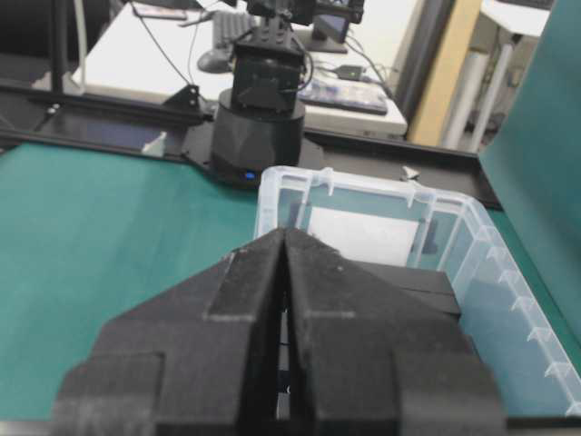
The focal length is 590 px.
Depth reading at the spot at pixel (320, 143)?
approx. 90.4 centimetres
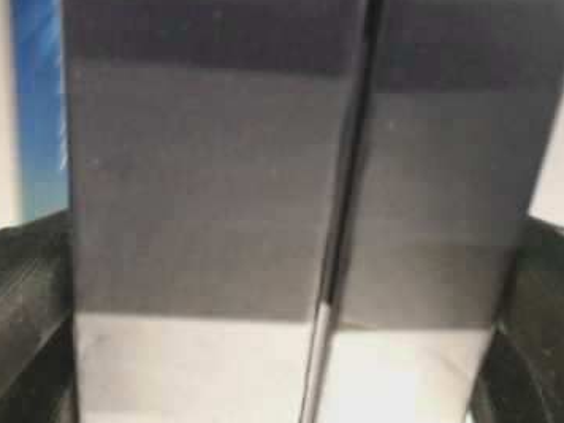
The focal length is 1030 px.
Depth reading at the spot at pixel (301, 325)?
approx. 12.0 centimetres
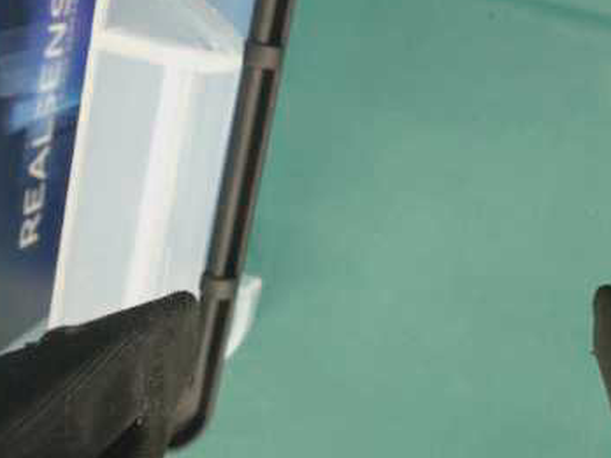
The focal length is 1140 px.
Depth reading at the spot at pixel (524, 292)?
approx. 37.8 centimetres
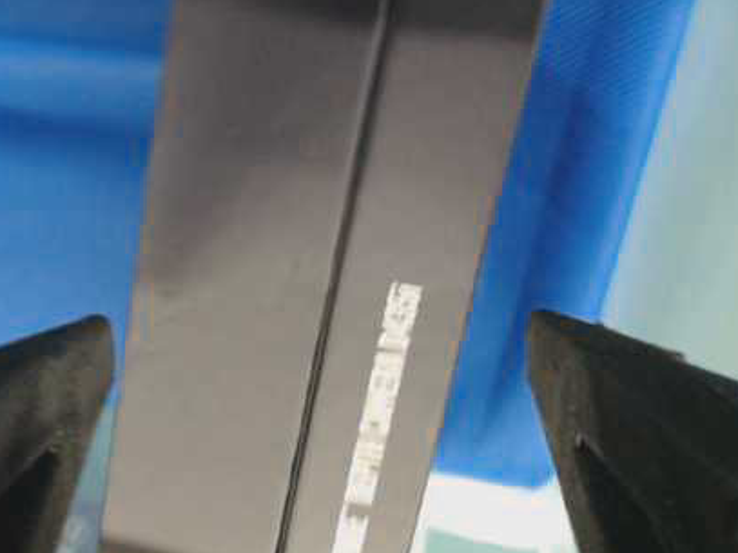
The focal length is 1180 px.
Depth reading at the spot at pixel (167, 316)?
approx. 18.1 centimetres
